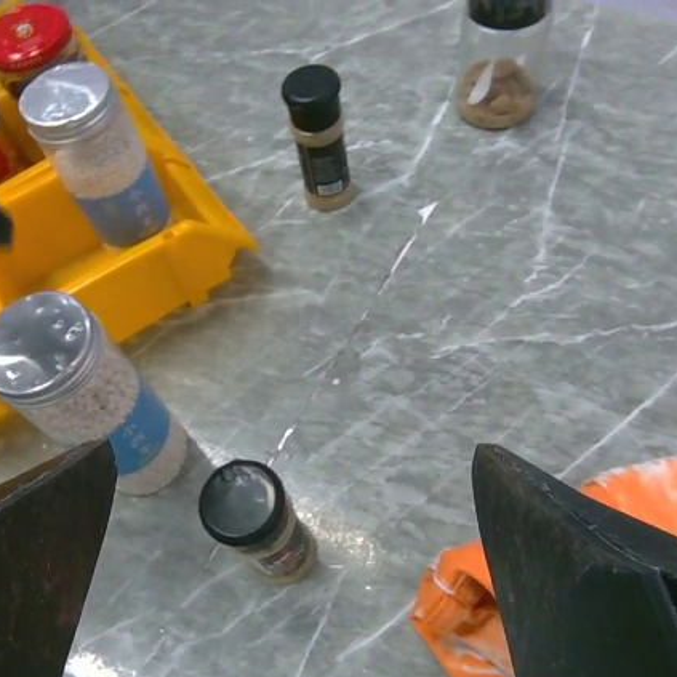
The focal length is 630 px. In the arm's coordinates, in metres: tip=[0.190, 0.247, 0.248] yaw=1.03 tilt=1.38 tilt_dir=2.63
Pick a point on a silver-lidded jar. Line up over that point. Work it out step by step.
Silver-lidded jar: pixel (52, 364)
Spot straight below the gripper: (376, 613)
Gap right in the picture ≈ -0.131 m
Gap up in the picture ≈ 0.088 m
Picture right, in the arm's axes = (cos(yaw), sin(yaw)) = (cos(1.03), sin(1.03)) = (0.515, 0.857)
Picture up, in the arm's axes = (-sin(yaw), cos(yaw)) = (-0.857, 0.515)
Move = gap right × picture right + gap up × picture up = -0.131 × (0.515, 0.857) + 0.088 × (-0.857, 0.515) = (-0.143, -0.067) m
New position = tip + move = (0.190, 0.247) + (-0.143, -0.067) = (0.047, 0.180) m
Length of the move = √((-0.143)² + (-0.067)²) = 0.158 m
Lined up before the move (within 0.02 m)? 0.158 ≥ 0.02, so no
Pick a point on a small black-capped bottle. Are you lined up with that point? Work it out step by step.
Small black-capped bottle: pixel (311, 88)
Spot straight below the gripper: (376, 613)
Gap right in the picture ≈ -0.021 m
Gap up in the picture ≈ 0.314 m
Picture right, in the arm's axes = (cos(yaw), sin(yaw)) = (cos(1.03), sin(1.03)) = (0.515, 0.857)
Picture up, in the arm's axes = (-sin(yaw), cos(yaw)) = (-0.857, 0.515)
Move = gap right × picture right + gap up × picture up = -0.021 × (0.515, 0.857) + 0.314 × (-0.857, 0.515) = (-0.280, 0.144) m
New position = tip + move = (0.190, 0.247) + (-0.280, 0.144) = (-0.090, 0.391) m
Length of the move = √((-0.280)² + 0.144²) = 0.315 m
Lined up (within 0.02 m)? 0.315 ≥ 0.02, so no
